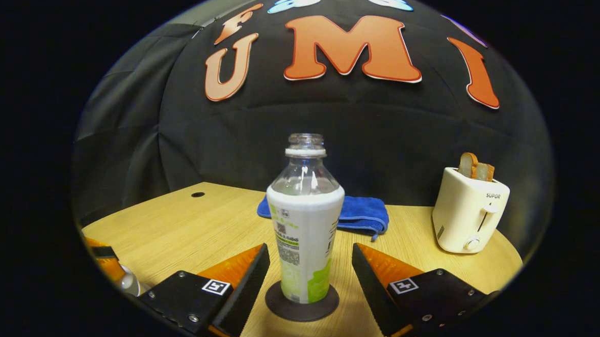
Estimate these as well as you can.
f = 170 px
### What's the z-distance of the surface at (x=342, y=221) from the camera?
29.7 cm.

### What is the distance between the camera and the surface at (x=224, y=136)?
48.7 cm.

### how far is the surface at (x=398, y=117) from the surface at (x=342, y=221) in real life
27.6 cm.

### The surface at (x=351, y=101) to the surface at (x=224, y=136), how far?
39.5 cm.

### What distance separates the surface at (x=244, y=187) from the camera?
51.8 cm.

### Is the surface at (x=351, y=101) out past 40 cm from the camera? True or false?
False.

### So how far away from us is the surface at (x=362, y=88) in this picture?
30.1 cm.

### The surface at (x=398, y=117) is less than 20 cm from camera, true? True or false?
False.

